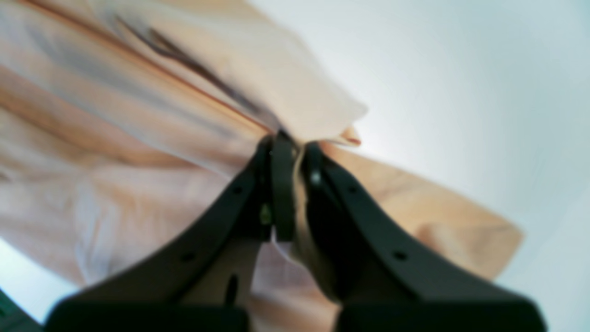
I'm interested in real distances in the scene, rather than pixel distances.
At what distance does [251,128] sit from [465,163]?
0.157 m

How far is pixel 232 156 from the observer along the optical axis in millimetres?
148

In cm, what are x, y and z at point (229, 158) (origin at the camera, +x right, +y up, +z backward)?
(-3.9, 0.5, -14.8)

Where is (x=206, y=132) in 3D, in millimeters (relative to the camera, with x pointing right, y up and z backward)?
(-51, 20, -146)

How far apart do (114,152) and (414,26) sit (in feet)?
0.726

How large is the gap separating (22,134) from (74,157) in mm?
34

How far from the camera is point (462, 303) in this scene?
0.038m

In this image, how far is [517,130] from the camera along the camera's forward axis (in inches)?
7.22

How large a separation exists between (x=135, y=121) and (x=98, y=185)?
0.049m

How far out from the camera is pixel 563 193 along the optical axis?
7.27 inches

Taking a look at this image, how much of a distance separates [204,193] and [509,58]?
23.2 cm

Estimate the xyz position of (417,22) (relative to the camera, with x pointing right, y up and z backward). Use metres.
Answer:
(0.089, 0.105, -0.183)

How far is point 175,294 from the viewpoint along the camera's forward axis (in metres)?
0.047

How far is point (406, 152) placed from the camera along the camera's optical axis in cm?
18.6

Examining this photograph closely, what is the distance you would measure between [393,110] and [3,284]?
33.5 centimetres

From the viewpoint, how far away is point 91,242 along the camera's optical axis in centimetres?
15.7

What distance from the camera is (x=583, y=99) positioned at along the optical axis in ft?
0.593

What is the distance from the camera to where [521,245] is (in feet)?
0.612
